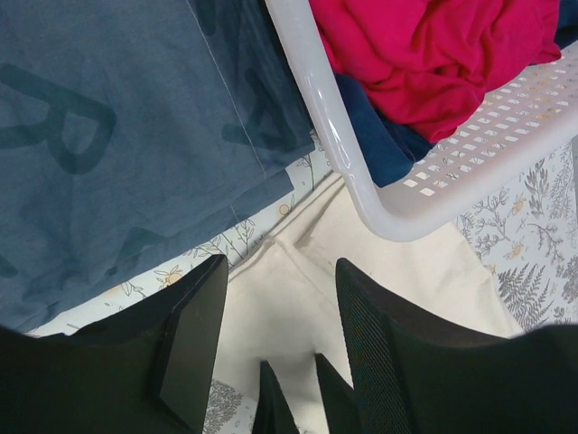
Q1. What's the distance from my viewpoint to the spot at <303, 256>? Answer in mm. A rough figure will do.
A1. Roughly 300 millimeters.

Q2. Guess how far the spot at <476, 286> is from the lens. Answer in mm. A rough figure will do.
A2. Roughly 406 millimeters.

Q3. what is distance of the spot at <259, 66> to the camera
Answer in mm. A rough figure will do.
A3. Roughly 226 millimeters.

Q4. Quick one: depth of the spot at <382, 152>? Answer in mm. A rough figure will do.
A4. Roughly 204 millimeters.

